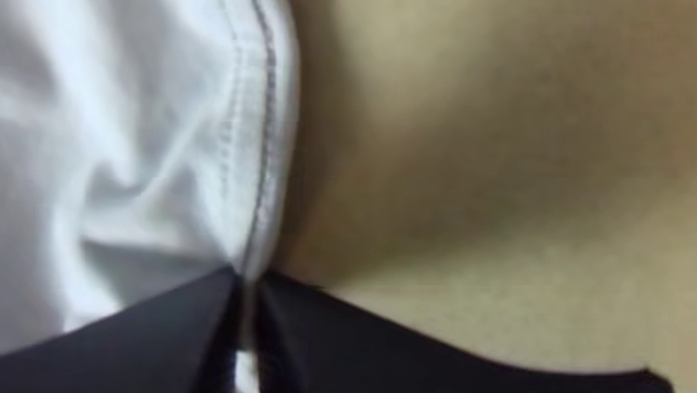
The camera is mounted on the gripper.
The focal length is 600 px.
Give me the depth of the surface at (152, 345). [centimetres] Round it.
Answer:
roughly 6 centimetres
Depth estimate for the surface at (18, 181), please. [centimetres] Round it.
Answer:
roughly 11 centimetres
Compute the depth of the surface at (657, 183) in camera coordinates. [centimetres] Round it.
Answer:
roughly 11 centimetres
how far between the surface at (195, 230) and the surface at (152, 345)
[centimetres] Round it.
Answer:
roughly 5 centimetres
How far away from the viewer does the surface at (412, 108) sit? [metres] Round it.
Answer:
roughly 0.11 metres
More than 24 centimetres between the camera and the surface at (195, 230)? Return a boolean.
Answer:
false
